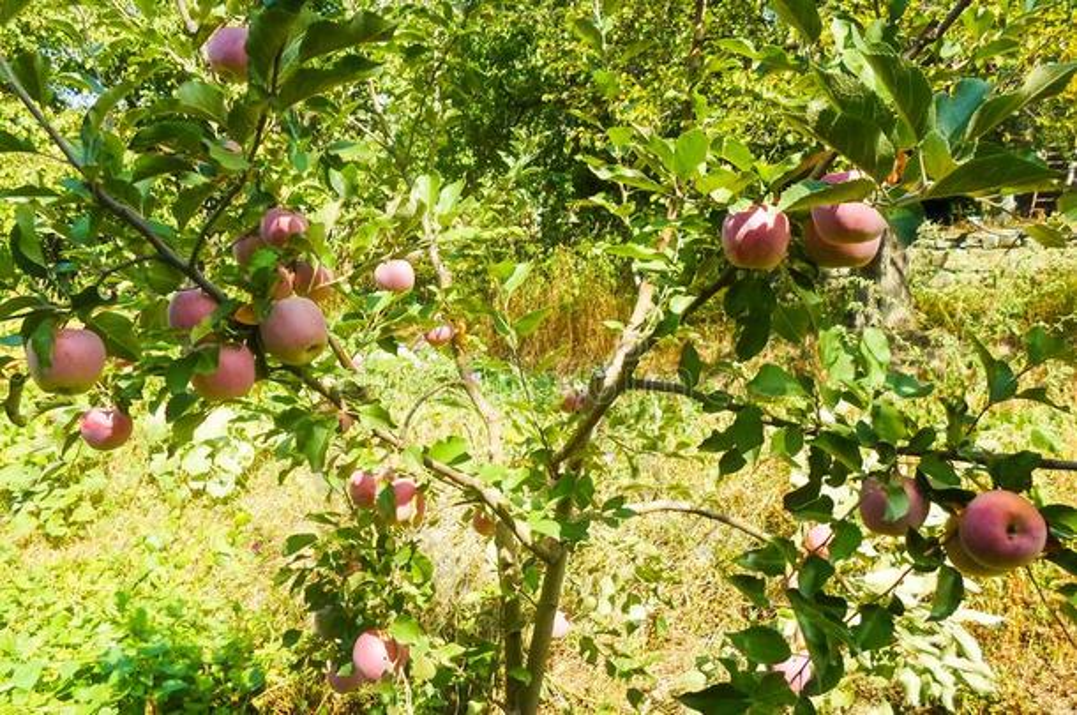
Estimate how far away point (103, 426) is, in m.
0.939
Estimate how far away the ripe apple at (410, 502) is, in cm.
114.5
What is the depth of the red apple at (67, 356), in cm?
69.1
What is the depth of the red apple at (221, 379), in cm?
70.2
